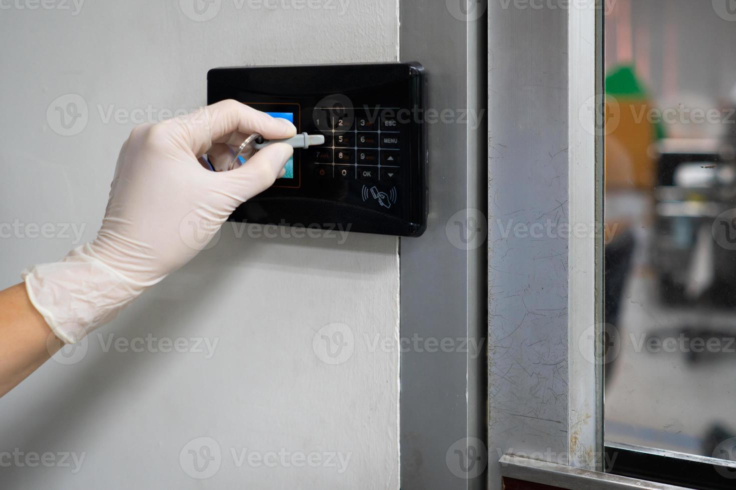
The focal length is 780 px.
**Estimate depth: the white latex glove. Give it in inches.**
23.8

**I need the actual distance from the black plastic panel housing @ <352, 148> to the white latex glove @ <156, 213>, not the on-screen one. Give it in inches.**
6.3

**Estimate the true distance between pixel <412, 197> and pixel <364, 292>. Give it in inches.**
3.9

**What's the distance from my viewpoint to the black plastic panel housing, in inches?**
23.3

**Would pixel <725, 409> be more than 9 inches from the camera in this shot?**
yes

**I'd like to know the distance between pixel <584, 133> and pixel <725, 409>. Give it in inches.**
8.8

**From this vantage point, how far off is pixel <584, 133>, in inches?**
22.5

